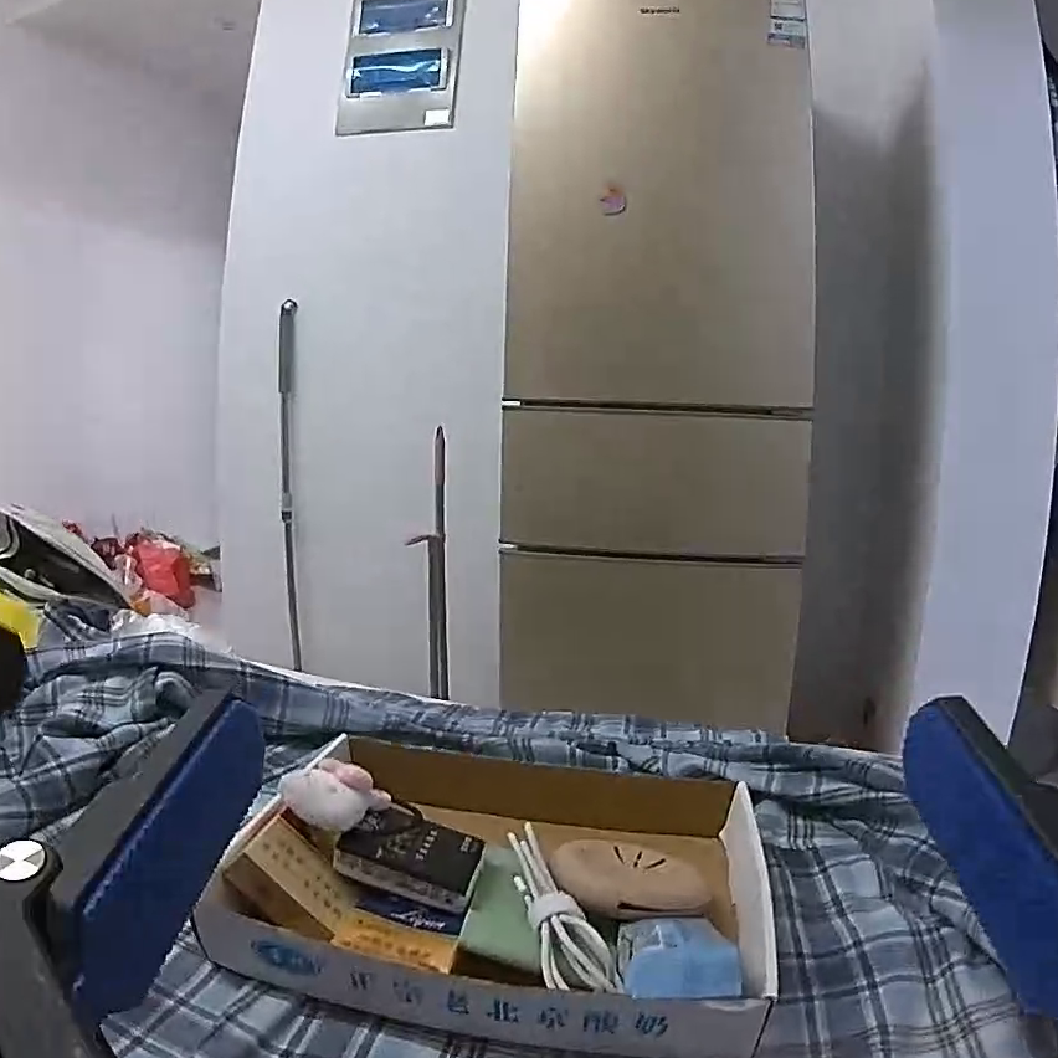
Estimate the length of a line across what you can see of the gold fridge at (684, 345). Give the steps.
Real size: about 52.1 cm
Edges: (504, 339), (815, 350)
Size in the image = sqrt((815 - 504)^2 + (350 - 339)^2) = 311 px
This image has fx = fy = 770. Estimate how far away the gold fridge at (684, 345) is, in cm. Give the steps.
Distance from the camera = focal length * real size / size in the image = 770 * 52.1 / 311 = 129.0 cm
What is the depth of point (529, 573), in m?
1.315
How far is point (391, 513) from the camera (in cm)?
186.6
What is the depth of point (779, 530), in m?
1.247
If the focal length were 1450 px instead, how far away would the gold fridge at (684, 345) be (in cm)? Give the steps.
Distance from the camera = focal length * real size / size in the image = 1450 * 52.1 / 311 = 242.9 cm
